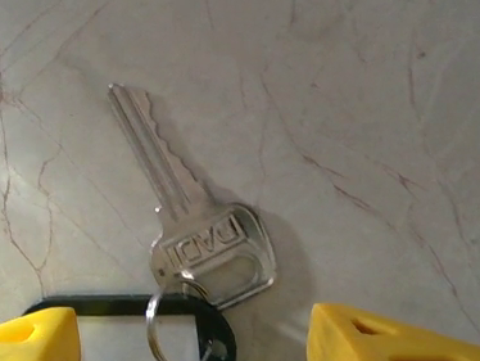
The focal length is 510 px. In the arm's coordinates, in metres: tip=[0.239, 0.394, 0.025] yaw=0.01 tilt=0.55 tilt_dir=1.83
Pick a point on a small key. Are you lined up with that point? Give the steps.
Small key: at (213, 243)
Where the gripper would land: (198, 322)
Offset right in the image ≈ 0.003 m
Offset up in the image ≈ 0.015 m
Image right, in the arm's axes = (cos(yaw), sin(yaw)) = (cos(0.01), sin(0.01)) = (1.000, 0.010)
Image up, in the arm's axes = (-sin(yaw), cos(yaw)) = (-0.010, 1.000)
Move = offset right · image right + offset up · image up = 0.003 · (1.000, 0.010) + 0.015 · (-0.010, 1.000) = (0.003, 0.015) m
Goal = tip + move = (0.239, 0.394) + (0.003, 0.015) = (0.242, 0.409) m
Distance to move = √(0.003² + 0.015²) = 0.015 m
Lined up (within 0.02 m)? 0.015 < 0.02, so yes
